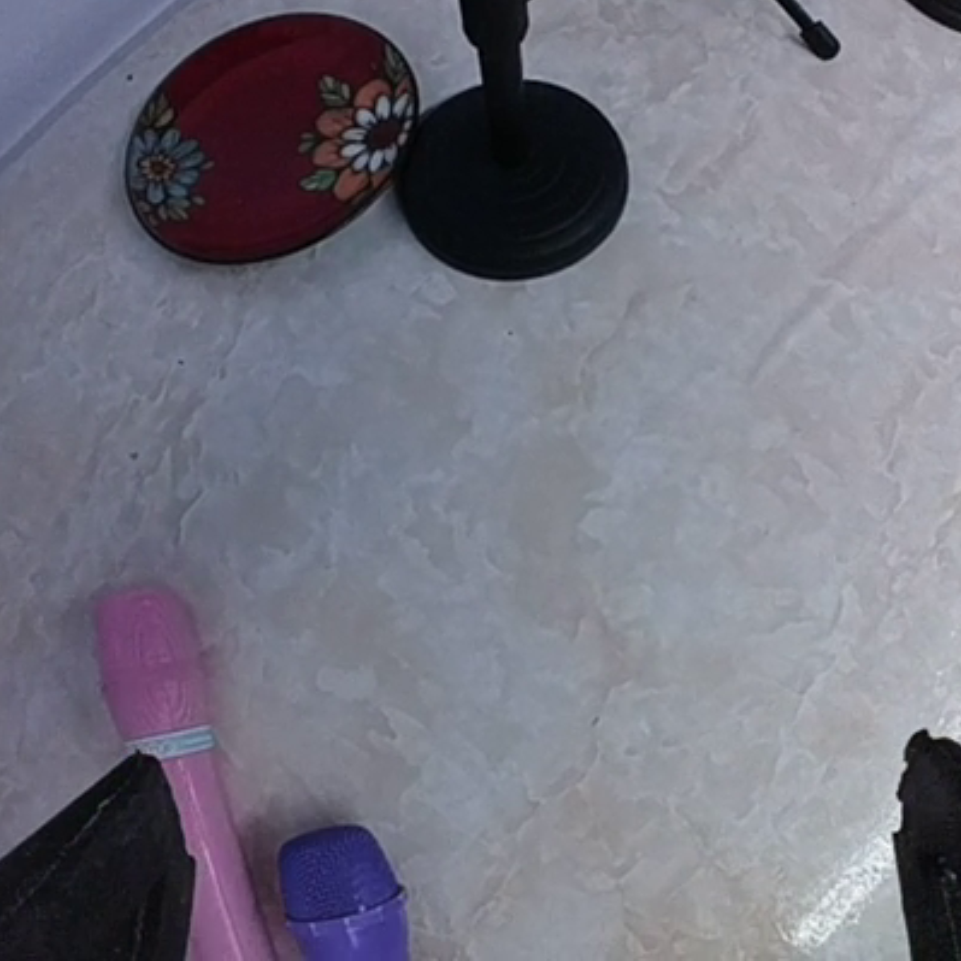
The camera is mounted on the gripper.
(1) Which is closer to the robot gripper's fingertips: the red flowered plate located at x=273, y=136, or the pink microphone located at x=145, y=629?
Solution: The pink microphone.
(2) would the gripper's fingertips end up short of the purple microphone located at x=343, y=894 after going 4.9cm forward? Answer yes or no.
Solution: Yes.
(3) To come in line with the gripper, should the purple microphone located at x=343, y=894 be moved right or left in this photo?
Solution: Right.
